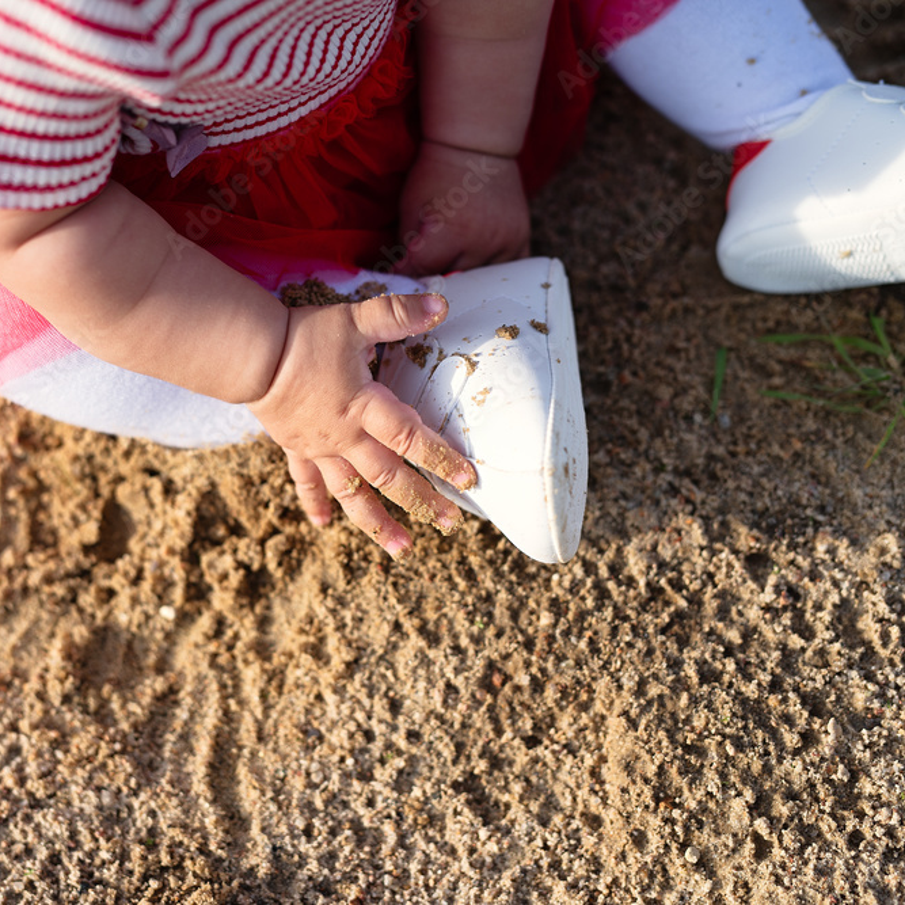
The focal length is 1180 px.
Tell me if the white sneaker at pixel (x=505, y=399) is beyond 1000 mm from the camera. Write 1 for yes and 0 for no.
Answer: 0
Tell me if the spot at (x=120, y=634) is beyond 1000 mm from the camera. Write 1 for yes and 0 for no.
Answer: 0
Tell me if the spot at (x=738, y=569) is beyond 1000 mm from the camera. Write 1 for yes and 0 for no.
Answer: 0
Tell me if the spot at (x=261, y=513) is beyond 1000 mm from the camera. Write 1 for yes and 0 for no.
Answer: 0
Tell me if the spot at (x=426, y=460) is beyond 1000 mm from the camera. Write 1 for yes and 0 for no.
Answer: 0
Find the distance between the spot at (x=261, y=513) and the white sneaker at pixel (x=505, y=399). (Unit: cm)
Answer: It comes to 14.7 cm.
